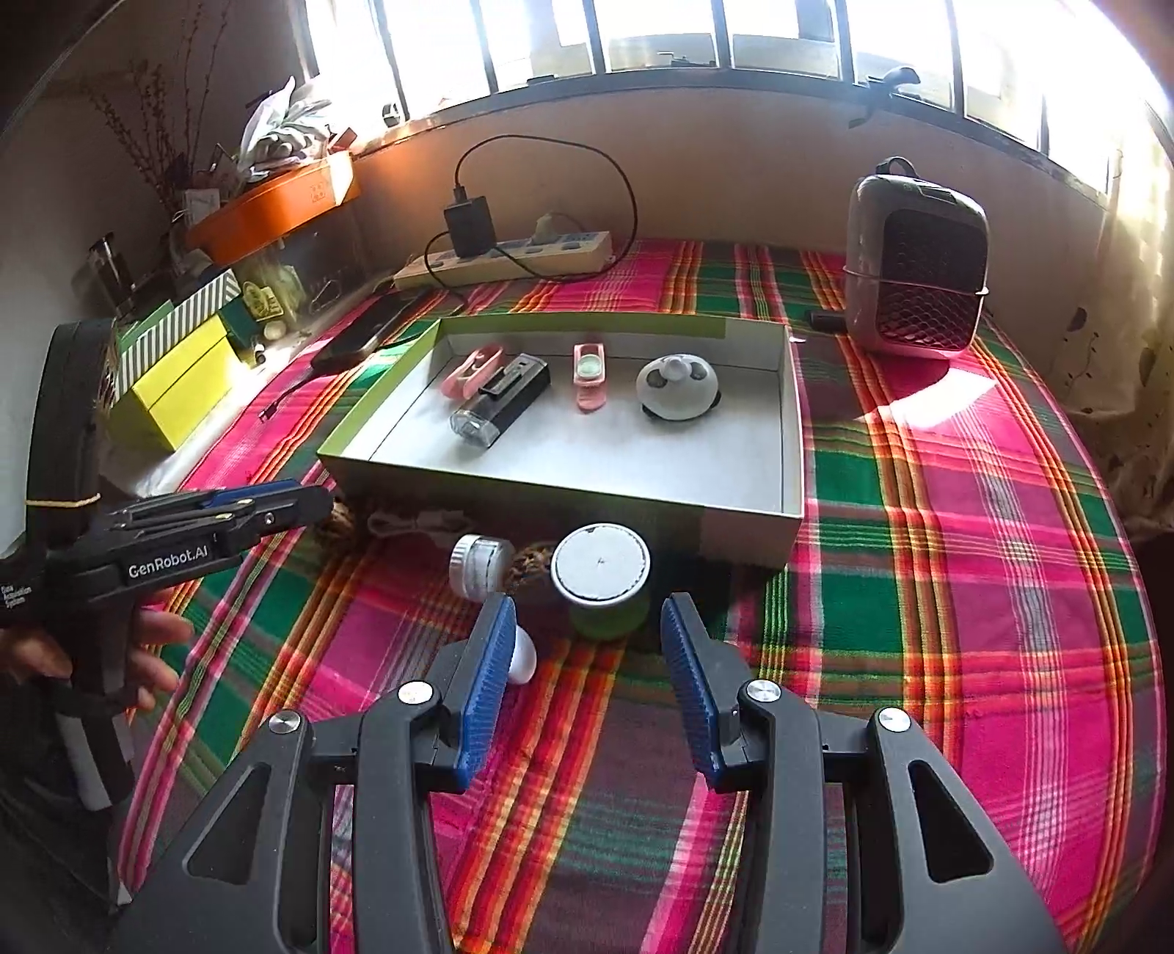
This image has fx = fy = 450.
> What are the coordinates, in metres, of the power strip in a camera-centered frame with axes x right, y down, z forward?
(-0.003, -0.236, 0.403)
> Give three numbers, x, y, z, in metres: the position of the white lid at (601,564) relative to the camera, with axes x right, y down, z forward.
(0.006, 0.025, 0.152)
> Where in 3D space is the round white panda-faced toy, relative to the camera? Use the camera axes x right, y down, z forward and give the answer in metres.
(0.049, -0.057, 0.236)
